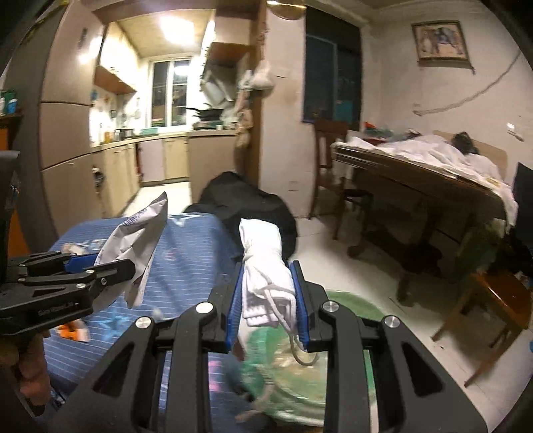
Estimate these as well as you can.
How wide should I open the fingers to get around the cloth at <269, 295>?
2.5 cm.
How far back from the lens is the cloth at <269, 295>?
9.2 cm.
